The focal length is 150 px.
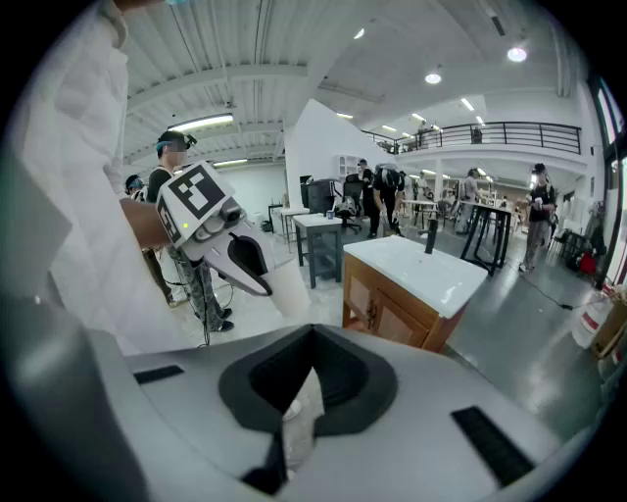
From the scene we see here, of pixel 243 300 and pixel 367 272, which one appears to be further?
pixel 243 300

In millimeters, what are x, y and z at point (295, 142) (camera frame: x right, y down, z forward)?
(-402, -2289, 2699)

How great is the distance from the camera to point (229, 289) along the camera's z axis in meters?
1.727

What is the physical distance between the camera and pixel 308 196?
3.041 meters

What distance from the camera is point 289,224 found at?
3.154 metres

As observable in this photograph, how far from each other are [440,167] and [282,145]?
5563 mm

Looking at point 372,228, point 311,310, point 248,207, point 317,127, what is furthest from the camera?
point 248,207

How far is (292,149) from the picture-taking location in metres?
2.752

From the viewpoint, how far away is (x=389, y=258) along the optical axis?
25.13 inches

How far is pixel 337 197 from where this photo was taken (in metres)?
2.956

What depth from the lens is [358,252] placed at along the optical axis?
718 mm

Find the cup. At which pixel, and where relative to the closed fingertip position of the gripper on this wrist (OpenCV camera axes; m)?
(290, 290), offset (-0.028, 0.005, 0.106)

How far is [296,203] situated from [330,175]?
135.4 cm

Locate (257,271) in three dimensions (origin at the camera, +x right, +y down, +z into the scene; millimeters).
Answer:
(-89, 31, 219)

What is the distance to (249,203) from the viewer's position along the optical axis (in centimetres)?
458.7

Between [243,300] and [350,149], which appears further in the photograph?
[350,149]

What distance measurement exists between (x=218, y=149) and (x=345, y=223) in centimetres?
445.0

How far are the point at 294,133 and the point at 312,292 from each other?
10.248 feet
